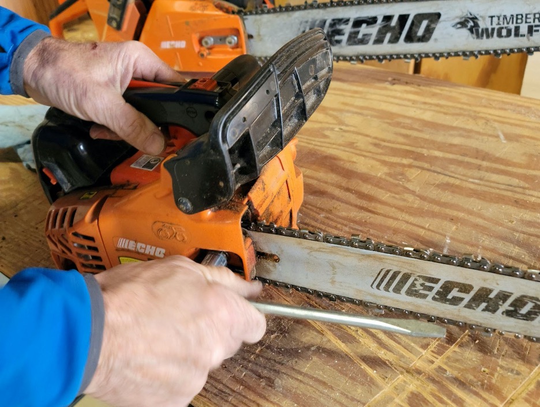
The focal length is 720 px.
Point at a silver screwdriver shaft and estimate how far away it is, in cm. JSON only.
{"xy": [338, 315], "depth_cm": 55.5}
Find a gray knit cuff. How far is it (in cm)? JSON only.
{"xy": [93, 329], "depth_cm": 45.7}
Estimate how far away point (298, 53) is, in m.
0.537
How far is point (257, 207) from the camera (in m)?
0.573
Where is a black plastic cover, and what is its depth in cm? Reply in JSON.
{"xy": [73, 154], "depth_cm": 62.9}
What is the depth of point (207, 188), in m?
0.523
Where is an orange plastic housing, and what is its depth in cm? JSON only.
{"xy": [163, 223], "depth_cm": 57.0}
